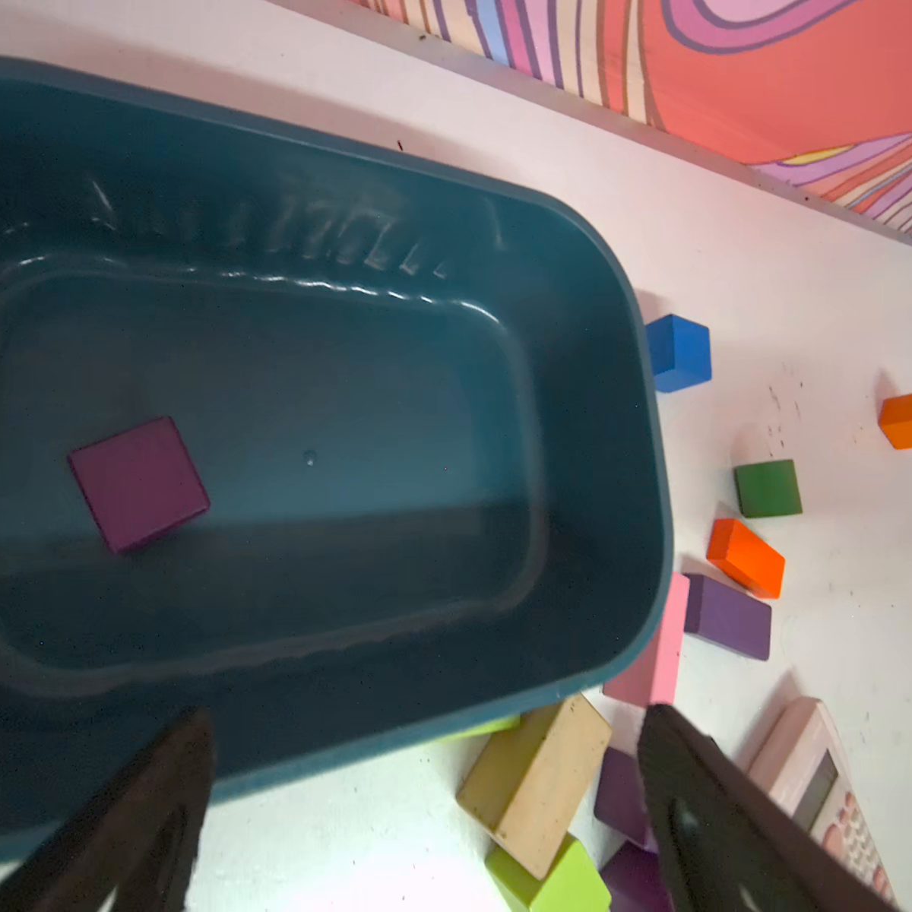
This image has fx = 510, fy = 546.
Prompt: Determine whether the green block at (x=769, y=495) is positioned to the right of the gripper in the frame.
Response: yes

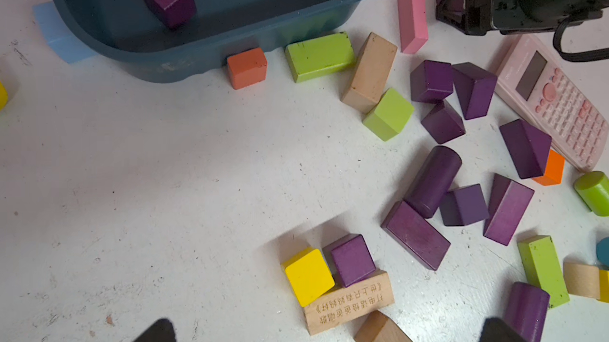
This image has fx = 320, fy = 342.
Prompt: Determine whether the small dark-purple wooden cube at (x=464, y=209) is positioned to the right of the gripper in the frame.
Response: yes

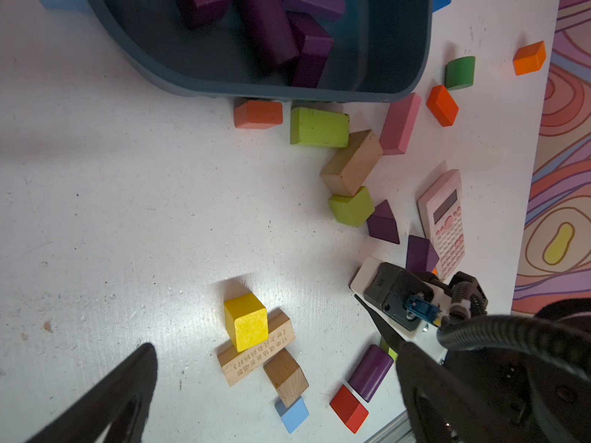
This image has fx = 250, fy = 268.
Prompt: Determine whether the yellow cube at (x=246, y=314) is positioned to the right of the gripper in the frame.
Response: no

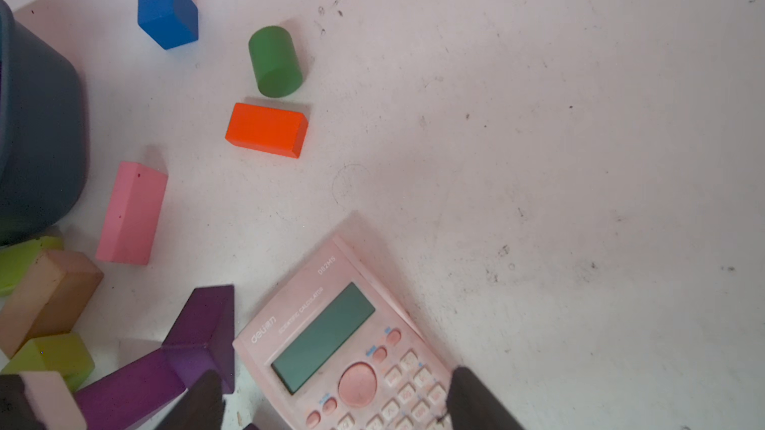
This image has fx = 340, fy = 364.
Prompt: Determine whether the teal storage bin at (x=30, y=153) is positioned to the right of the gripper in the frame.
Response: no

